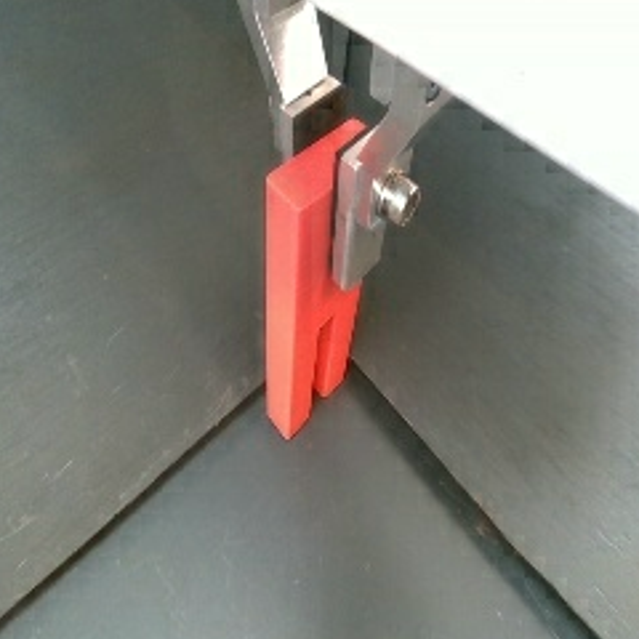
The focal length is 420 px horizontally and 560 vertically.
Question: what's the real distance the point at column 222, row 435 to the point at column 323, row 99
(in cm)
Answer: 11.9 centimeters.

Question: the point at column 158, row 344 vs the point at column 30, row 267, which is further away
Answer: The point at column 158, row 344.

Question: Looking at this photo, is the point at column 137, row 67 or the point at column 312, row 240 farther from where the picture was taken?
Answer: The point at column 137, row 67.

